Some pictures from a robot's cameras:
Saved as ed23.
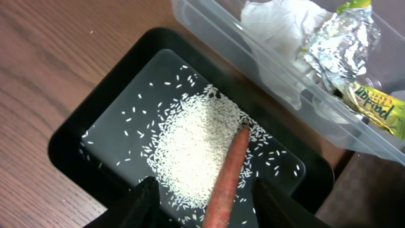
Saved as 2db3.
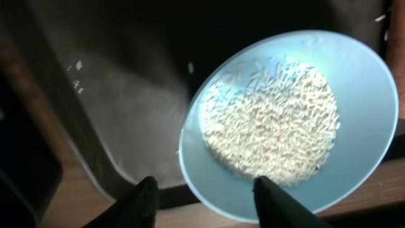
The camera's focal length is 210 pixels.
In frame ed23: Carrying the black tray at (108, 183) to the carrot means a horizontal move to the right in the frame.
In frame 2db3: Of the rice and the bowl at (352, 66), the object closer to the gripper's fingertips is the rice.
